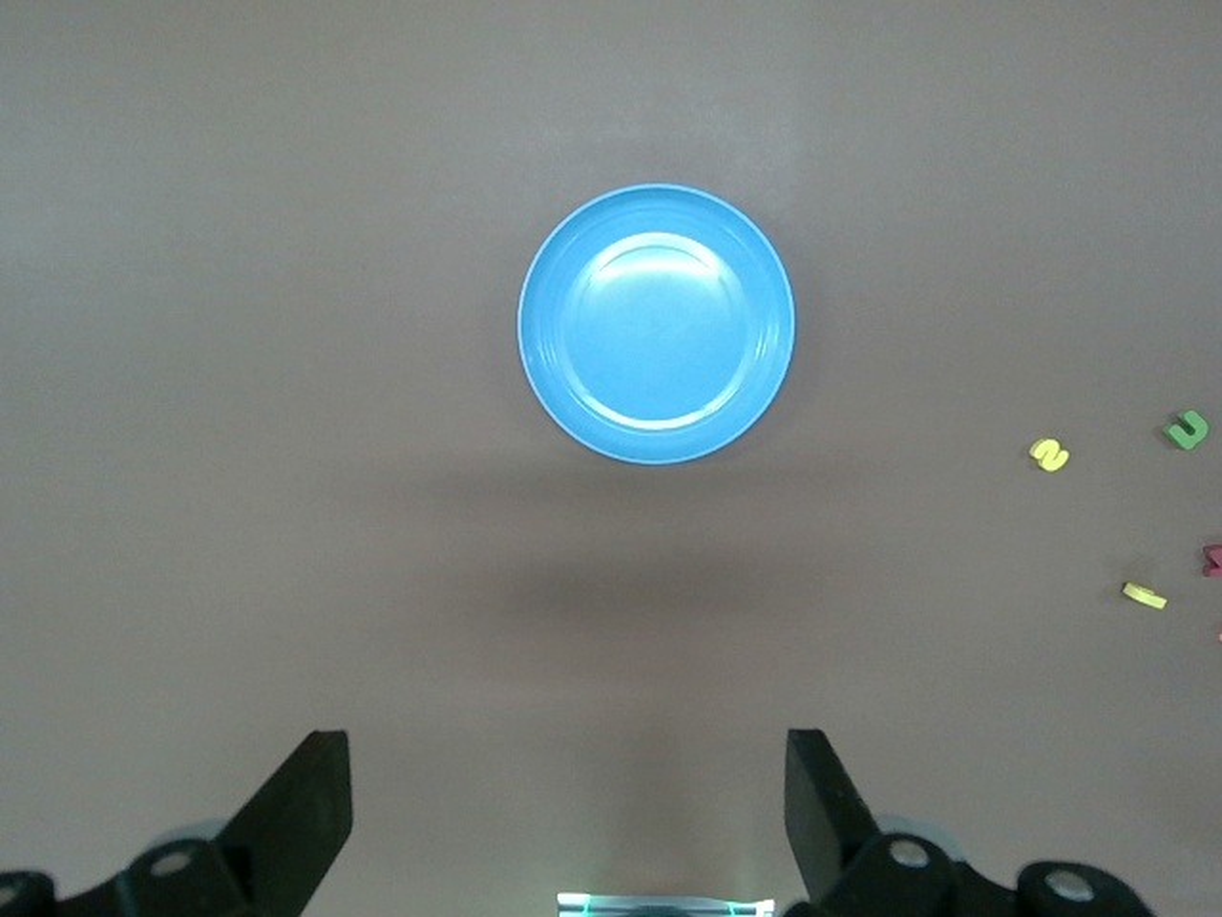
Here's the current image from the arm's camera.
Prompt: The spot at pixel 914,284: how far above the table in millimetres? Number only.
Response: 0

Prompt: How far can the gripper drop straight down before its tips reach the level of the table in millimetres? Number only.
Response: 414

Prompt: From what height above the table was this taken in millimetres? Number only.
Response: 560

